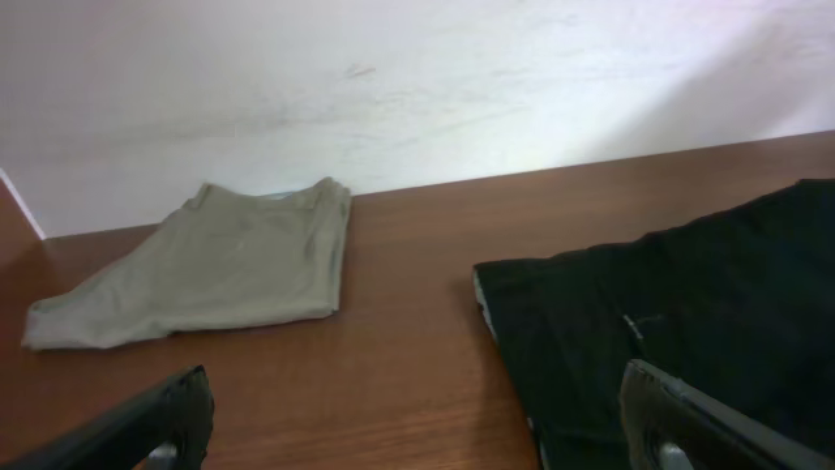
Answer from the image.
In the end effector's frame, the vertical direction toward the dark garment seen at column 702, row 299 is down.
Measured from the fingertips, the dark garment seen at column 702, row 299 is 0.342 m away.
